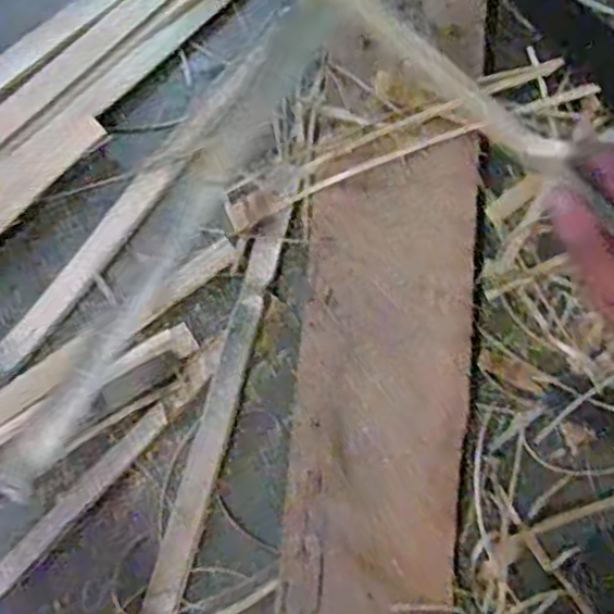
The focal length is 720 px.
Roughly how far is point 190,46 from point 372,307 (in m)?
0.273

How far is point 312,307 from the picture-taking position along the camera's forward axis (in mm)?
512

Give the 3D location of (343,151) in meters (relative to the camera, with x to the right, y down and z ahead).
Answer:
(0.027, -0.115, 0.532)

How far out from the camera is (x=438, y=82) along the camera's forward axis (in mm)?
543

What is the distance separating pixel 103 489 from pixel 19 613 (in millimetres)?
100

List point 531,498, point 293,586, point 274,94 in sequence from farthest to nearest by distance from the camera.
point 274,94
point 531,498
point 293,586

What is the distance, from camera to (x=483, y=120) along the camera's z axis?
0.543m

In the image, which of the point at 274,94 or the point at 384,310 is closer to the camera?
the point at 384,310

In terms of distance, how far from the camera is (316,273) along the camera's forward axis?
1.695 ft

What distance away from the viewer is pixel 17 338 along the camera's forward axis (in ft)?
1.800

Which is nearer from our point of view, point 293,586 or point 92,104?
point 293,586

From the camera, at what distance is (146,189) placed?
572 millimetres

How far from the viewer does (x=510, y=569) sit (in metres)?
0.510

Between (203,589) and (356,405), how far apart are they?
173 millimetres

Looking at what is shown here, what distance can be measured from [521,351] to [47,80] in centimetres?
42.8

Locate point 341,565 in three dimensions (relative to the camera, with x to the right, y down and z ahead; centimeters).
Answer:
(2.3, 17.0, 47.5)

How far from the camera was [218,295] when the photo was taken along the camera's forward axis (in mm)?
554

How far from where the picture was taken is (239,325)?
55.1cm

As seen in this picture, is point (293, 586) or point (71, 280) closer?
point (293, 586)

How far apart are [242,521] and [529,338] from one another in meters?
0.255

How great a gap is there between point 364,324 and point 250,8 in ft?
0.947

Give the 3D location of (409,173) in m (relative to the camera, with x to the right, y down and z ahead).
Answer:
(0.075, -0.099, 0.533)

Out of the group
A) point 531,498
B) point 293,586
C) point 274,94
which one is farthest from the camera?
point 274,94
